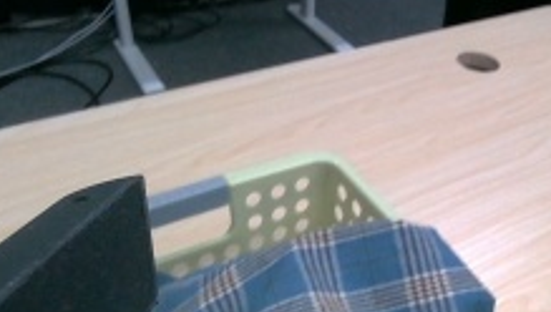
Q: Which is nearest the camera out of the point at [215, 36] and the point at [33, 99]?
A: The point at [33, 99].
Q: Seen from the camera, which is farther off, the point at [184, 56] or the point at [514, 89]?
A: The point at [184, 56].
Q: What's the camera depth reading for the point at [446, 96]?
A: Approx. 0.53 metres.
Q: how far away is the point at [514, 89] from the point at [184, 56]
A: Approx. 1.68 metres.
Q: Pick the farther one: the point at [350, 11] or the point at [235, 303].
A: The point at [350, 11].
